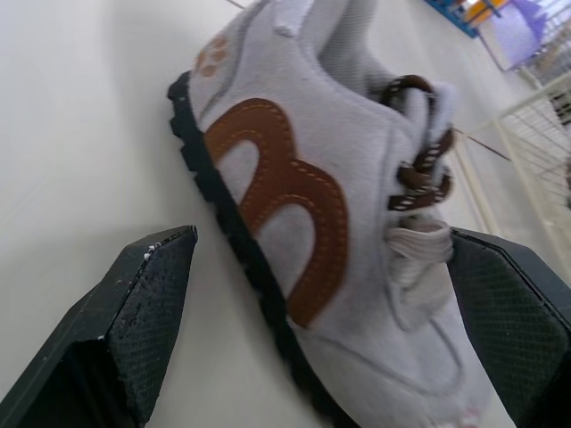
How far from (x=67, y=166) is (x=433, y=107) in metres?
0.107

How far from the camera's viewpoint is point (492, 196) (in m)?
0.300

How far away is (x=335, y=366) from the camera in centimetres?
10.1

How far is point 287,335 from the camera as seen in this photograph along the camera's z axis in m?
0.110

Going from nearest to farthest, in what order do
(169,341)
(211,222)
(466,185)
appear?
(169,341), (211,222), (466,185)

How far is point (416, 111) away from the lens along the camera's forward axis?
0.100 metres

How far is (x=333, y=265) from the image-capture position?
9.6 cm

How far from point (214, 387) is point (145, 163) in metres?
0.070

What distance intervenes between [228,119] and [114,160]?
0.037 meters

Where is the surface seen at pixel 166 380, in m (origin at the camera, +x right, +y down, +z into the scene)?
(-0.029, 0.041, 0.086)

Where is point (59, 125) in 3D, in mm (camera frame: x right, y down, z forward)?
(-66, -25, 101)

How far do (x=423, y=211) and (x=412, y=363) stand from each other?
0.043 m

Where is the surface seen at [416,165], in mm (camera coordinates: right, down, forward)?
(35, -13, 95)

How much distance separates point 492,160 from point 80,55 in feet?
1.152

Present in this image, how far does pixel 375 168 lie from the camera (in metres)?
0.089

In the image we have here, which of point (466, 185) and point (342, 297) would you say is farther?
point (466, 185)

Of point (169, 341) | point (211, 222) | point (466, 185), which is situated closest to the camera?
point (169, 341)

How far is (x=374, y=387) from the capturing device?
0.325 ft

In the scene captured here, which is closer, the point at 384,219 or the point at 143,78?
the point at 384,219

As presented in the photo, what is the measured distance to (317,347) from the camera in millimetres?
103

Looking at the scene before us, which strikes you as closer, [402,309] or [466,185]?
[402,309]

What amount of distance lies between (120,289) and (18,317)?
3.1 centimetres

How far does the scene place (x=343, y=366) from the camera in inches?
3.95
